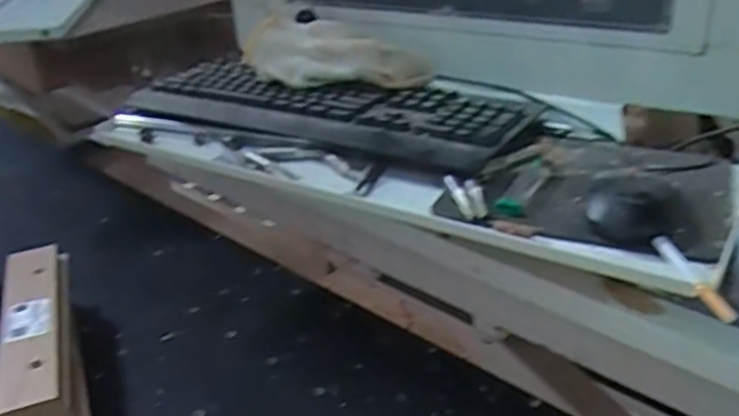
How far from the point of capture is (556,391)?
1419 mm

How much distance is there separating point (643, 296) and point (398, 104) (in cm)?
28.7

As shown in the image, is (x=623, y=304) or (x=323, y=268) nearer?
(x=623, y=304)

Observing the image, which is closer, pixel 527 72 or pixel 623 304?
pixel 623 304

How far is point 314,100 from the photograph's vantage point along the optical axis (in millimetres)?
698

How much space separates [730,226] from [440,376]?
32.4 centimetres

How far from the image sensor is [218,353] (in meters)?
0.769

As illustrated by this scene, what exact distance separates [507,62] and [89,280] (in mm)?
575

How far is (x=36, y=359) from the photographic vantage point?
25.15 inches

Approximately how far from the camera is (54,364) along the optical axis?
0.619m

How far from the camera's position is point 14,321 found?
0.699m

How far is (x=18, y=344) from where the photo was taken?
0.666 m

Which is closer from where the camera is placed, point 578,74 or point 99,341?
point 578,74

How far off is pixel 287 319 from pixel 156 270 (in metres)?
0.226

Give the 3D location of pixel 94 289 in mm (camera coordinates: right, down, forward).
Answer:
(-346, 102, 870)

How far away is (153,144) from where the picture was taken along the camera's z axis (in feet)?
2.387

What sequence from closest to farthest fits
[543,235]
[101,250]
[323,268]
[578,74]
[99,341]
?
1. [543,235]
2. [578,74]
3. [99,341]
4. [101,250]
5. [323,268]

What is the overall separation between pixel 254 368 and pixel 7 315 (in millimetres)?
258

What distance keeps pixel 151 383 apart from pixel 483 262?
0.372 m

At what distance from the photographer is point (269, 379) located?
2.359 feet

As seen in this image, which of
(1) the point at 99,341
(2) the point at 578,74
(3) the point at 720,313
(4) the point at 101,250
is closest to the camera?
(3) the point at 720,313

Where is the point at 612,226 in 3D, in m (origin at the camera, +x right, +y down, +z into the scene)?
(0.177, 0.014, 0.504)

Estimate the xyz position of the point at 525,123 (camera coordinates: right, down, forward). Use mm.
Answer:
(144, -78, 640)
